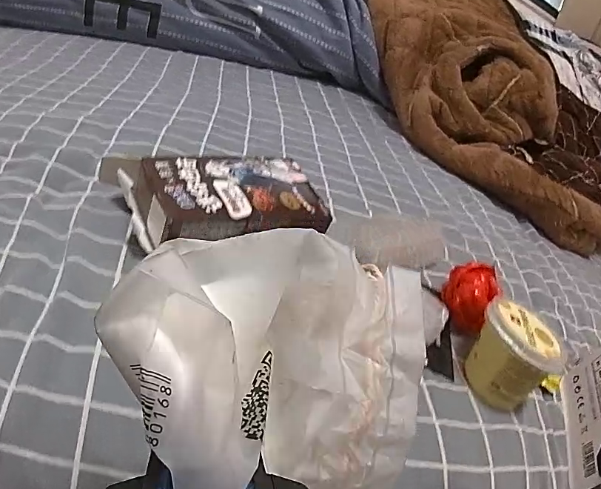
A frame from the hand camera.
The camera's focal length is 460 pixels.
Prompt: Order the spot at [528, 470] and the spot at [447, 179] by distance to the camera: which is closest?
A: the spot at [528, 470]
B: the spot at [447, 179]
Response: A

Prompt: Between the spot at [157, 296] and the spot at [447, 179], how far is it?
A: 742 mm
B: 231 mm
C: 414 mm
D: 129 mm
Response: A

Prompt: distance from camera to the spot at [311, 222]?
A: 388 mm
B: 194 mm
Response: A

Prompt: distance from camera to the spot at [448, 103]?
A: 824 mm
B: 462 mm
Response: A

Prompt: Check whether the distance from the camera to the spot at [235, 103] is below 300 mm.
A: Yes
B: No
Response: B

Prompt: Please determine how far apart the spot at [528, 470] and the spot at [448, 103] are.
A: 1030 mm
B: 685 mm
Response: B

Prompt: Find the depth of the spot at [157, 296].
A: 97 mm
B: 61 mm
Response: A

